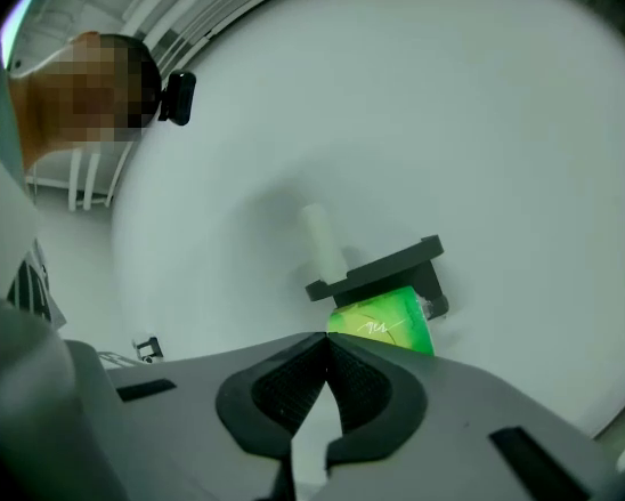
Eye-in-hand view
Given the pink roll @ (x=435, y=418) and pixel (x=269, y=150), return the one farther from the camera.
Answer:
no pink roll visible
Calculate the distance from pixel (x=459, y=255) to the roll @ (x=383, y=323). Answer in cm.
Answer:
17.6 cm
